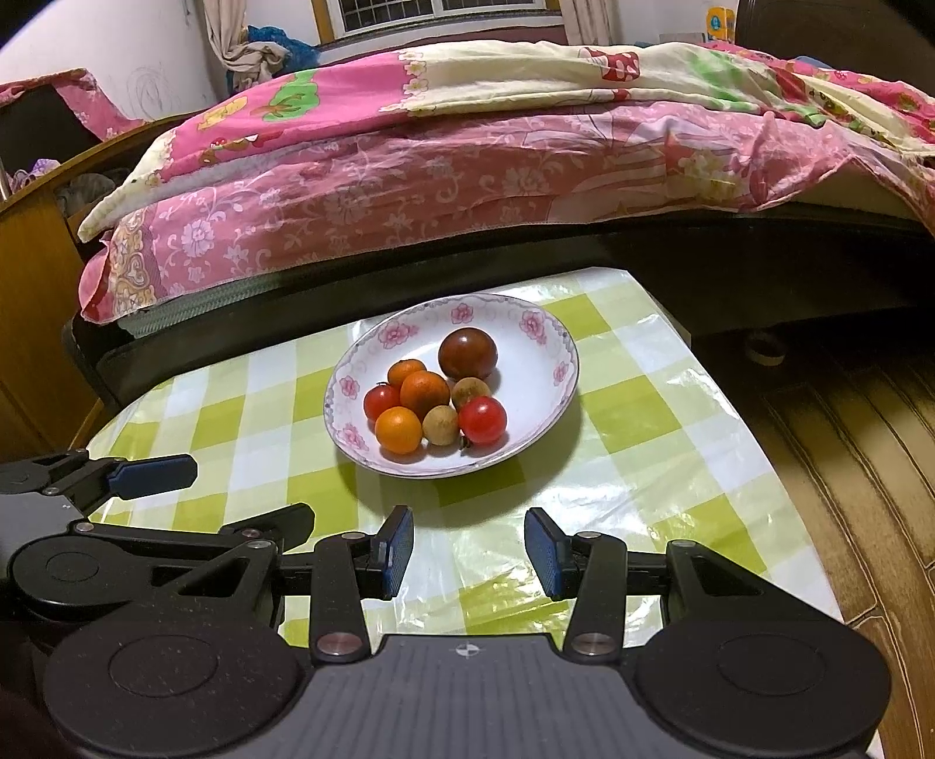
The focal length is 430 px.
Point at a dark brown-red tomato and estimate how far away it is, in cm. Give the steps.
Pixel: (468, 354)
Edges: (437, 355), (497, 352)
Apparent size = sqrt((497 - 437)^2 + (355 - 352)^2) = 60 px
True size: about 4.4 cm
Distance from the camera = focal length * true size / apparent size = 430 * 4.4 / 60 = 31.5 cm
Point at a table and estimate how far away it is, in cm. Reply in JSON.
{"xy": [643, 421], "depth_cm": 28.1}
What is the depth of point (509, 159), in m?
0.343
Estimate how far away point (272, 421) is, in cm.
35.2
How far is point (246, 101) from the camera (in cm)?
37.9
